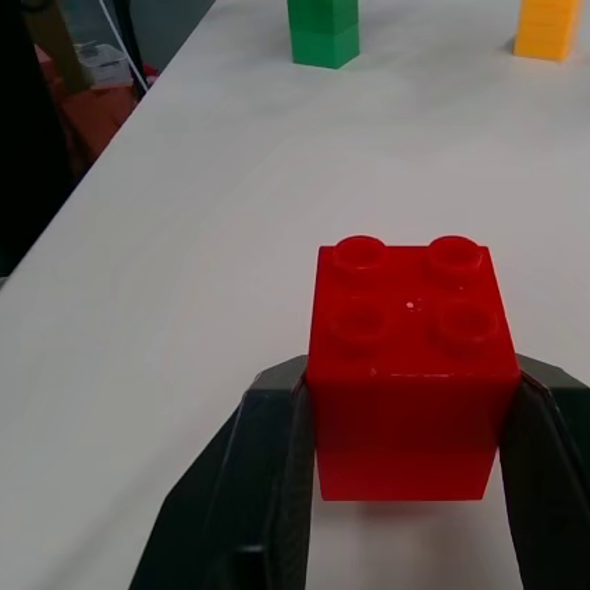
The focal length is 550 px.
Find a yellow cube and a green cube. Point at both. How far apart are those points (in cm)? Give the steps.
Yellow cube: at (547, 28), depth: about 29.9 cm
Green cube: at (323, 25), depth: about 29.2 cm
Difference in the image plane: about 12.2 cm
Depth difference = 29.9 - 29.2 = 0.7 cm
Distance = sqrt(difference in the image plane^2 + depth difference^2) = sqrt(12.2^2 + 0.7^2) = 12.2 cm
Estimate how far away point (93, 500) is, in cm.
11.6
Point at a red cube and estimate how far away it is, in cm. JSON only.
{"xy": [412, 368], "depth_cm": 8.0}
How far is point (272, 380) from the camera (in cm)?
8.0
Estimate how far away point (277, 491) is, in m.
0.061
